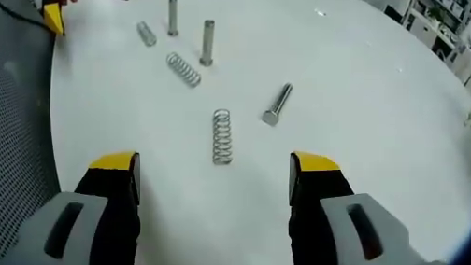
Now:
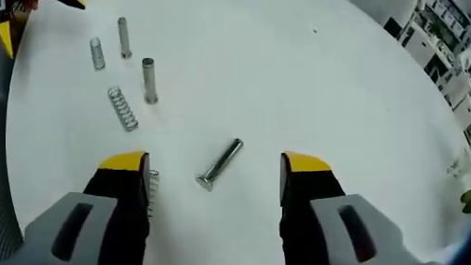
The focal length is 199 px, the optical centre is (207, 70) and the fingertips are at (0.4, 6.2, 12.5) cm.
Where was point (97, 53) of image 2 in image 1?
[147, 32]
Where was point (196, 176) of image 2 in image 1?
[264, 112]
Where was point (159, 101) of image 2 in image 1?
[212, 63]
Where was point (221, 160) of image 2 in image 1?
[278, 101]
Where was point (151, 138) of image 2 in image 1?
[214, 90]
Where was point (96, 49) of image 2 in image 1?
[145, 30]
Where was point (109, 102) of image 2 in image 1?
[168, 68]
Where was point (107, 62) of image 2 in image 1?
[158, 38]
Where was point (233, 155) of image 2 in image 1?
[286, 96]
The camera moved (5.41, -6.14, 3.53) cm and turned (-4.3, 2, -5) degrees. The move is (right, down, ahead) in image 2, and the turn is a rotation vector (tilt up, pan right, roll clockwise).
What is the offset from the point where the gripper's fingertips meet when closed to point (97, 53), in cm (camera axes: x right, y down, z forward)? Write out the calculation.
In image 1: (147, 32)
Lens distortion: too large to triangulate
Depth ~ 24.4 cm
Right of the camera ~ -15.1 cm
Down from the camera ~ -2.4 cm
From the fingertips = (right, down, depth) - fingertips = (-15.1, -2.4, 24.4) - (0.4, 6.2, 12.5) = (-15.5, -8.6, 11.9) cm
If I closed now, would that point be between the fingertips? no
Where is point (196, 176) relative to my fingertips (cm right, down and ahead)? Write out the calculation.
In image 1: (264, 112)
Lens distortion: too large to triangulate
Depth ~ 16.1 cm
Right of the camera ~ -0.9 cm
Down from the camera ~ 9.6 cm
From the fingertips = (right, down, depth) - fingertips = (-0.9, 9.6, 16.1) - (0.4, 6.2, 12.5) = (-1.3, 3.4, 3.6) cm
If I closed now, would that point be between the fingertips? no
